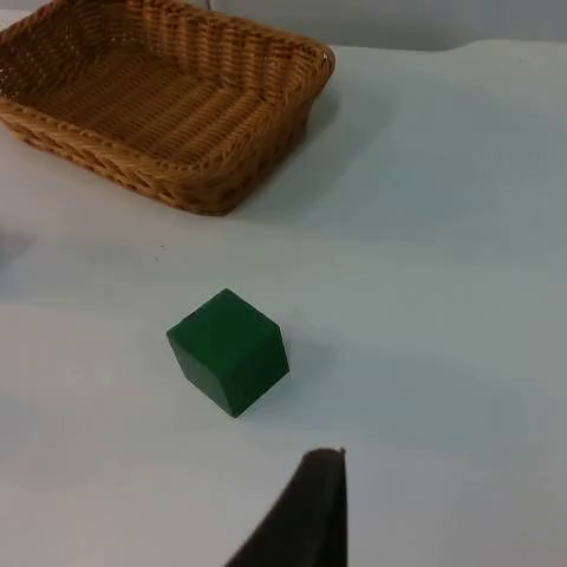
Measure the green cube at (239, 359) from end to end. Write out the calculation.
Physical size ≈ 6.7 cm
Endpoints: (195, 310), (266, 390)
Size in pixels = √((266 - 195)² + (390 - 310)²) = 107 px
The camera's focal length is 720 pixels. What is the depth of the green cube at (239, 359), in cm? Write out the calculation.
Depth = focal length × physical size / size in pixels = 720 × 6.7 / 107 = 45.1 cm
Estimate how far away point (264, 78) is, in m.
0.645
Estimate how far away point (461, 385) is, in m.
0.464
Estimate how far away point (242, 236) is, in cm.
55.9
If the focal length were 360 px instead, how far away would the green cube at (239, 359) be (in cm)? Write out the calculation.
Depth = focal length × physical size / size in pixels = 360 × 6.7 / 107 = 22.5 cm
